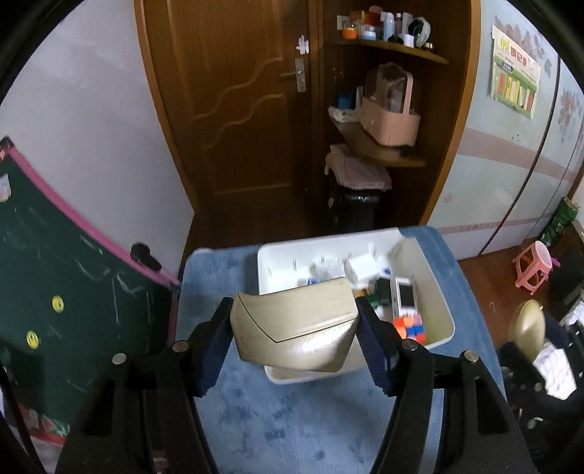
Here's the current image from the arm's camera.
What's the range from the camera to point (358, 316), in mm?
Roughly 95 mm from the viewpoint.
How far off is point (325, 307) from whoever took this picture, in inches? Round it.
That's 4 in.
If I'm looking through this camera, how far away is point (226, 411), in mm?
290 mm or so.
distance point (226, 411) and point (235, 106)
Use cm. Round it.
Just about 123 cm.
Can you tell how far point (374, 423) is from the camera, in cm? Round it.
About 26 cm.
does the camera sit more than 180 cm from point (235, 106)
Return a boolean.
False
